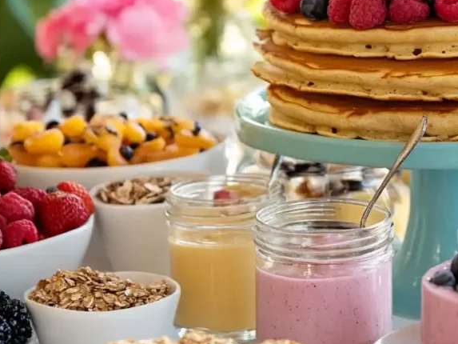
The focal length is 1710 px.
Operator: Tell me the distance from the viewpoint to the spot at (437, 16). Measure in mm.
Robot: Roughly 933 mm from the viewpoint.
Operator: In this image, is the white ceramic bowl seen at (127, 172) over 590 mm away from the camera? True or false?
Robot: true
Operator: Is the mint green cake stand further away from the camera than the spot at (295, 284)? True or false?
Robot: true
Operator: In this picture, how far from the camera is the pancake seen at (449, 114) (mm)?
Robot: It's 918 mm away.
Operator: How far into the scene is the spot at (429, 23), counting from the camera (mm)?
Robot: Roughly 925 mm.
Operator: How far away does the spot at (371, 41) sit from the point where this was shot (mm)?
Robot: That's 929 mm.
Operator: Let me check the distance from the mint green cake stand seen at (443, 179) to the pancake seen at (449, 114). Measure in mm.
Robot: Somewhere around 83 mm.
